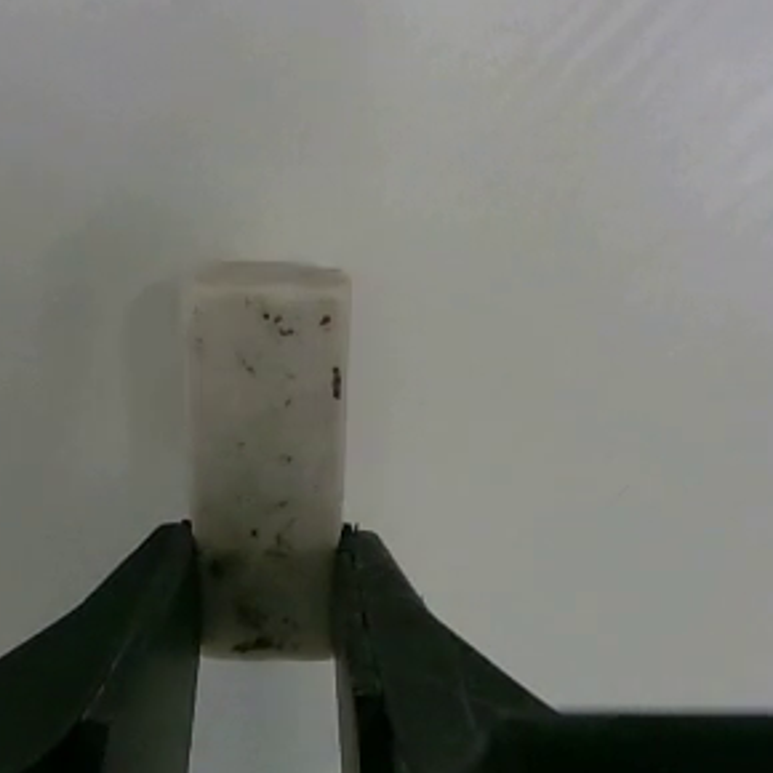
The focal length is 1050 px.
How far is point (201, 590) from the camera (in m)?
0.141
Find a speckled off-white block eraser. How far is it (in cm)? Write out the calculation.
Pixel: (265, 326)
Edge pixels: (193, 459), (342, 459)
Size in pixels = 342 - 193 = 149 px
Physical size: about 1.9 cm
Distance from the camera = focal length * physical size / size in pixels = 1050 * 1.9 / 149 = 13.4 cm
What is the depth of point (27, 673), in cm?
9.1
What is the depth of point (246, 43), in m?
0.137
